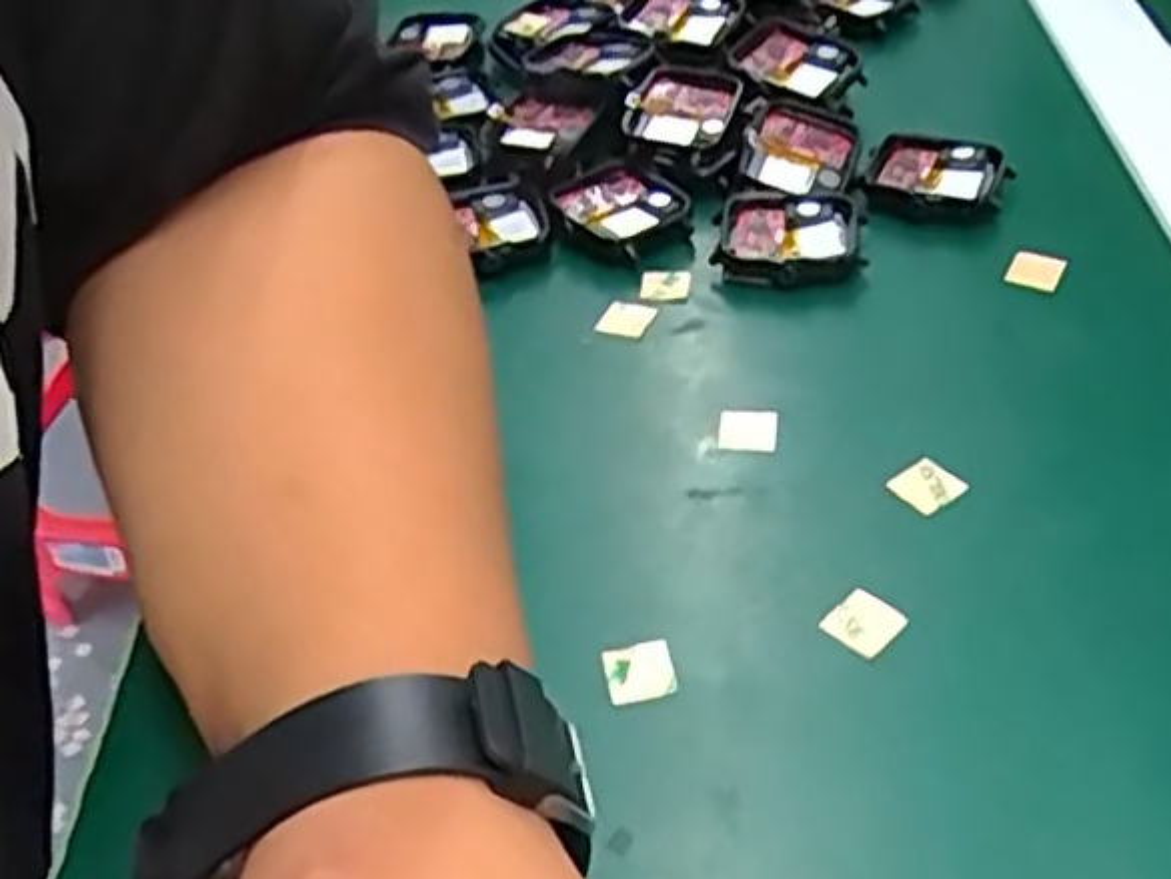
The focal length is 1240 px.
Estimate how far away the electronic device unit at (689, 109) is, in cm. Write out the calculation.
Edge pixels: (624, 105), (739, 105)
Real span ≈ 4.1 cm
Apparent span = 739 - 624 = 115 px
Depth = focal length × real span / apparent span = 1240 × 4.1 / 115 = 44.2 cm
